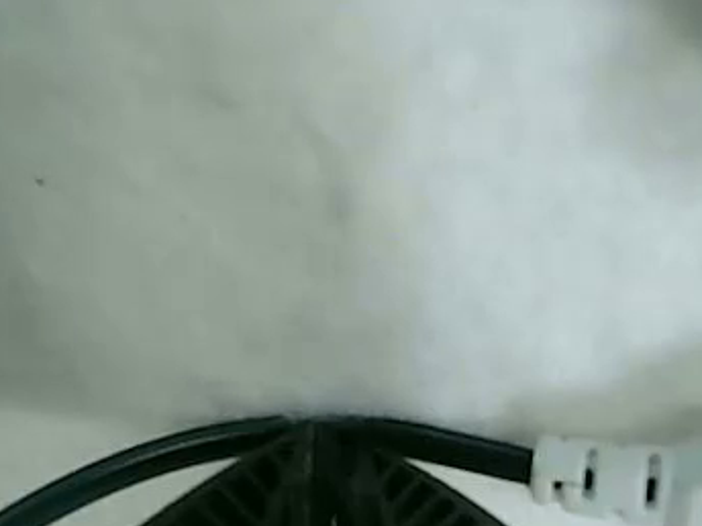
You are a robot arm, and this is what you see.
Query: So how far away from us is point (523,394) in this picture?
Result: I'd say 14.3 centimetres.
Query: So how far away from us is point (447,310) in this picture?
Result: I'd say 13.7 centimetres.
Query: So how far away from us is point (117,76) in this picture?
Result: I'd say 12.4 centimetres.
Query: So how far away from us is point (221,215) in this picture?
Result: I'd say 13.2 centimetres.
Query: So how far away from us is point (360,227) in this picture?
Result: I'd say 13.2 centimetres.
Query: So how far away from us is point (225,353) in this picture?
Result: I'd say 14.2 centimetres.
